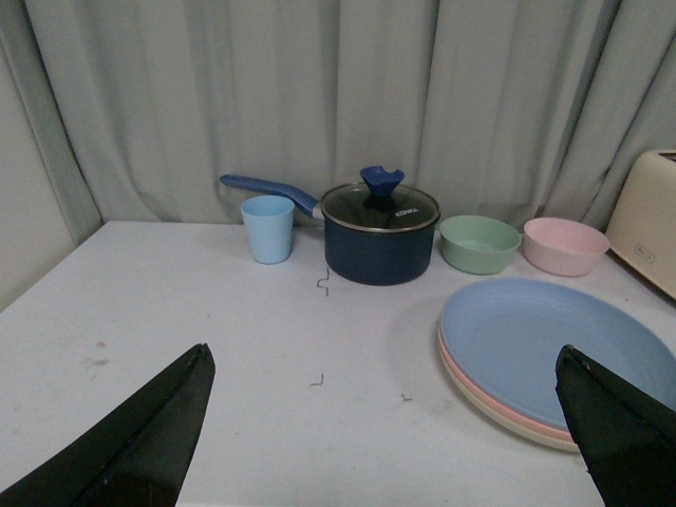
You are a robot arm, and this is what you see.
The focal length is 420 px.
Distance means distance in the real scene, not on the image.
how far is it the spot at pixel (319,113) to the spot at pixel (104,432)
Around 0.589 m, point to point.
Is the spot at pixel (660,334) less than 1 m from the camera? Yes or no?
Yes
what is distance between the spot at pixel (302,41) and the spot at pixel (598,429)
approx 0.578 m
